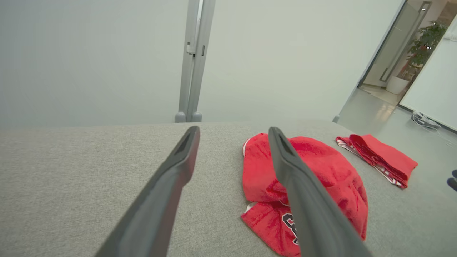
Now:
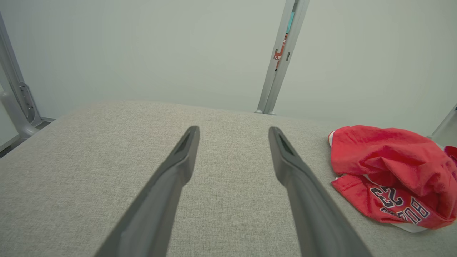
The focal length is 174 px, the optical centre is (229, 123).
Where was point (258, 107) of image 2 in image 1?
[179, 109]
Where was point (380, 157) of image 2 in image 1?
hidden
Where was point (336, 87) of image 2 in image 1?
[256, 81]
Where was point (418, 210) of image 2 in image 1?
hidden
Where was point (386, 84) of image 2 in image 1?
[299, 74]
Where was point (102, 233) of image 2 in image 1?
out of view
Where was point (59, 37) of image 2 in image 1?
out of view
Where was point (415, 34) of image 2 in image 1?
[319, 26]
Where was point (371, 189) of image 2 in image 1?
[283, 216]
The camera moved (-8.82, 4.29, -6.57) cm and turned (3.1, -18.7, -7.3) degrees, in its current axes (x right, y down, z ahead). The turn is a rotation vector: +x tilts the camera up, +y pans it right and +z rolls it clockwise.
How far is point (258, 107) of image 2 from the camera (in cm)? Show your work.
Match in image 1: (179, 109)
Lens distortion: small
Without the rotation = (179, 109) rotated by (-3.1, 18.7, 7.3) degrees = (239, 116)
Shift in x = 239 - 258 = -19 px
Pixels from centre = 239 - 229 = 10 px
Depth = (focal length * move right - pixels from centre * move ahead) / shift = (174 * (-8.82) - 10 * (-6.57)) / (-19) = (-1534.68 - (-65.7)) / (-19) = -1468.98 / (-19) = 77.3 cm
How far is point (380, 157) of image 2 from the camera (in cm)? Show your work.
Match in image 1: hidden, so can't triangulate
Estimated depth ≈ 22.8 cm
